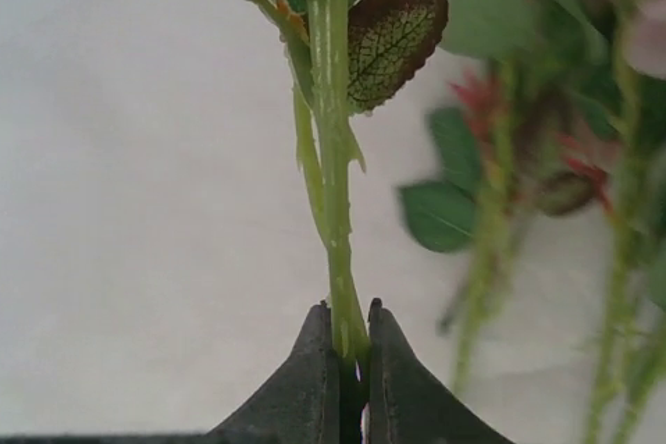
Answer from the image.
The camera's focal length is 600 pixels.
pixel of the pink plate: Not in the image.
pixel of the leaves: (394, 31)
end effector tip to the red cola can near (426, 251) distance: No red cola can visible.
